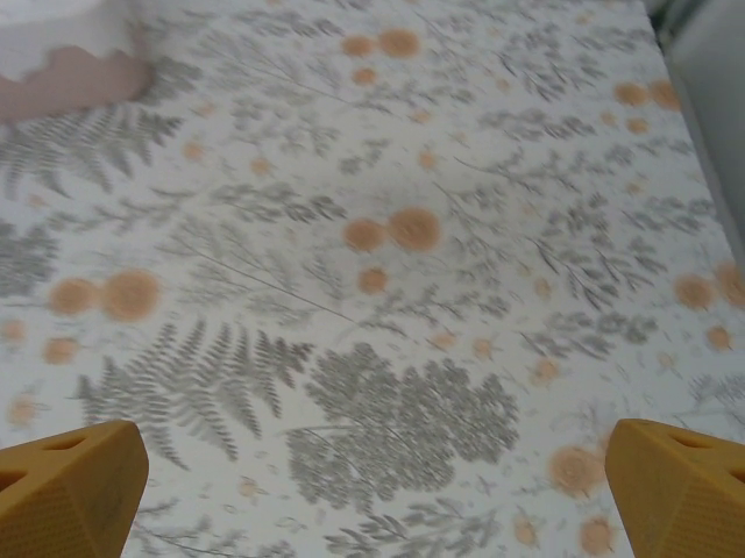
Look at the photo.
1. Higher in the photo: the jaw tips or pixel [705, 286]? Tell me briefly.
In the photo, pixel [705, 286] appears higher than the jaw tips.
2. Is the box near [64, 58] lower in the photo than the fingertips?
No.
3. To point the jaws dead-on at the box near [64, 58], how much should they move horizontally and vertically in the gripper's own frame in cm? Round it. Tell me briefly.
The move is 23 cm left and 7 cm up.
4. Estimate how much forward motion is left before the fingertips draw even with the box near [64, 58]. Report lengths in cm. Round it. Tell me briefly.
Roughly 31 cm ahead of the tips.
